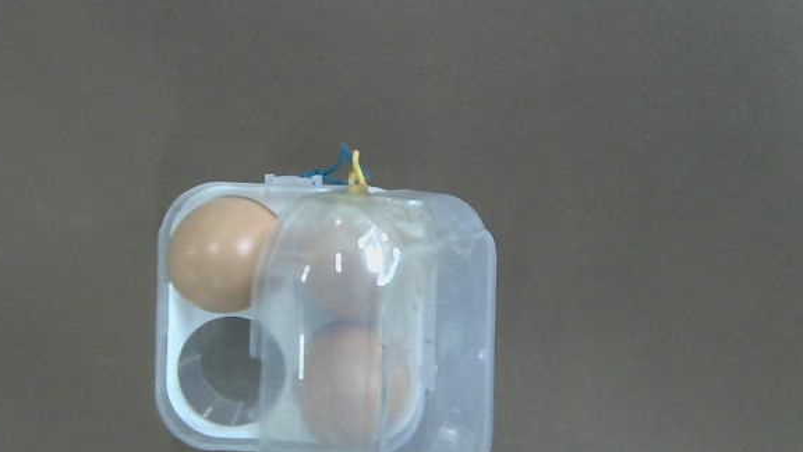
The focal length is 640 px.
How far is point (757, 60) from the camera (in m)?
0.28
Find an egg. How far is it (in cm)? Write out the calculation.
Pixel: (219, 240)
Edge pixels: (198, 305), (234, 197)
Span in the image = sqrt((234 - 198)^2 + (305 - 197)^2) = 114 px
Real span: about 4.2 cm
Depth = focal length * real span / span in the image = 640 * 4.2 / 114 = 23.6 cm
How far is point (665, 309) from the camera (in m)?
0.28
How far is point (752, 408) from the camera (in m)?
0.27
